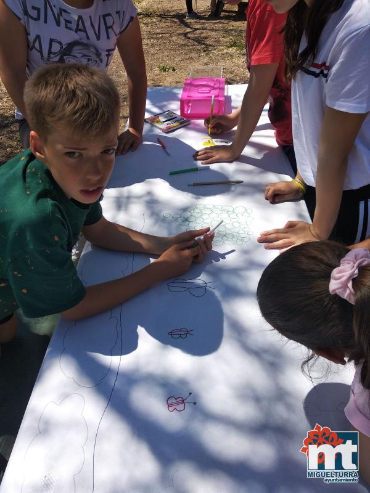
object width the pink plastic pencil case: 0.6 feet.
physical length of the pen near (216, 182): 0.6 feet.
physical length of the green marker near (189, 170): 0.4 feet.
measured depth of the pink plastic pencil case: 8.1 feet.
